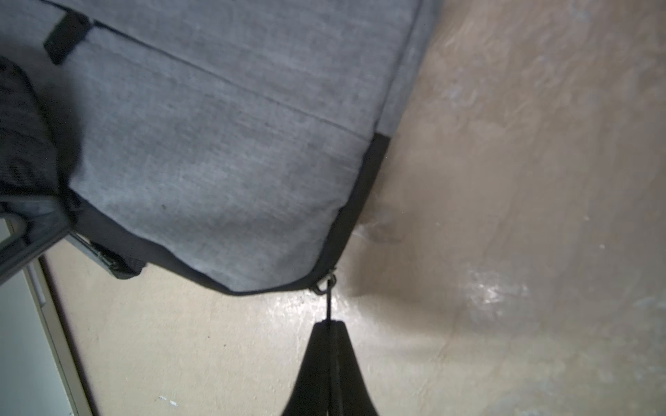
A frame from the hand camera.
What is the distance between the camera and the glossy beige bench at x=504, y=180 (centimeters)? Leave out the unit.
9.2

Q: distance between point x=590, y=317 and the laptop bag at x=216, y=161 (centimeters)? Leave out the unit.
15.1

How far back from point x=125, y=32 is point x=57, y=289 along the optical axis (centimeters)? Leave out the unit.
10.8

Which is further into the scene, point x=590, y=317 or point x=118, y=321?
point x=118, y=321

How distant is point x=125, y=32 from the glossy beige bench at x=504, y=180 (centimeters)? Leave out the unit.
14.5

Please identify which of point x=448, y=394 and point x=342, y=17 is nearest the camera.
point x=342, y=17

